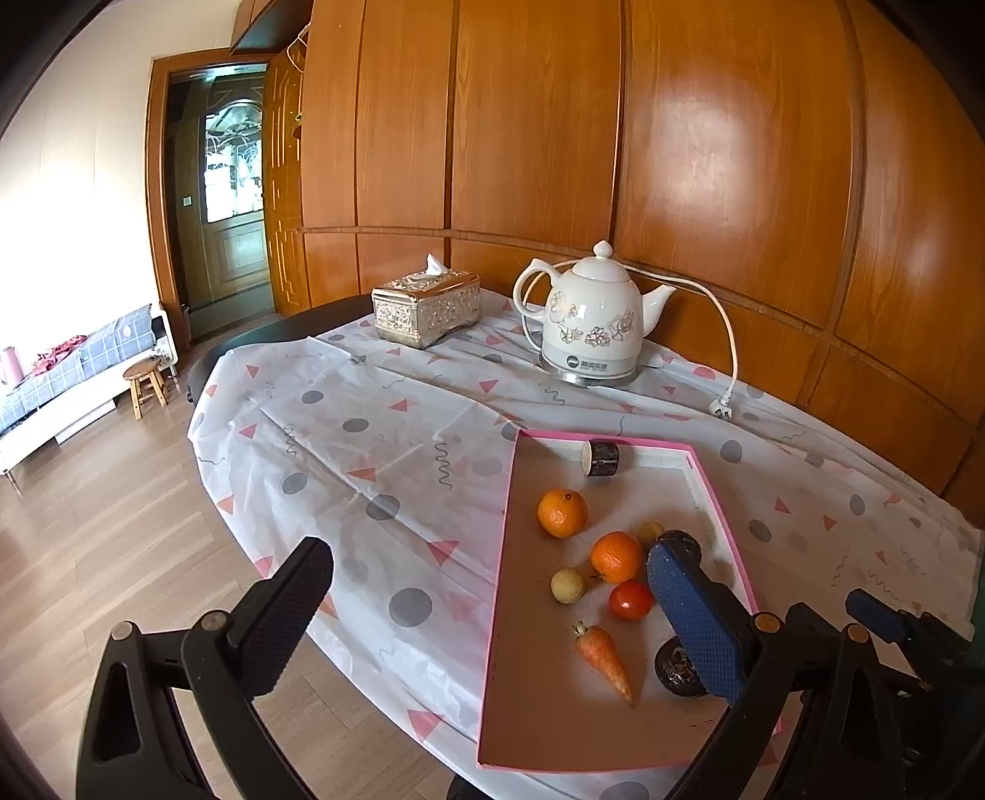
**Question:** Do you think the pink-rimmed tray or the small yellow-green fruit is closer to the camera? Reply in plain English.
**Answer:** The closer one is the pink-rimmed tray.

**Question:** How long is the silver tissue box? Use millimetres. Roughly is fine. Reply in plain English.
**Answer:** I'd put the silver tissue box at 200 mm.

